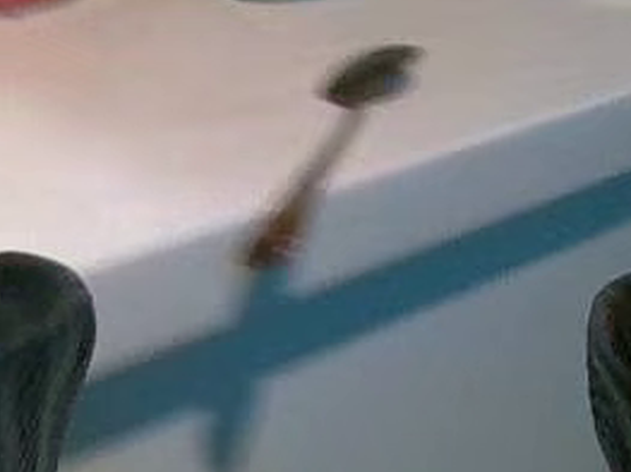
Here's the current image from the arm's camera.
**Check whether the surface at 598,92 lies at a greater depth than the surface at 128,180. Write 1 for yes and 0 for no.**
1

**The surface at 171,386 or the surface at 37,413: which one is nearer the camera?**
surface at 37,413

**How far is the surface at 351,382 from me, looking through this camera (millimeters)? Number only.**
379

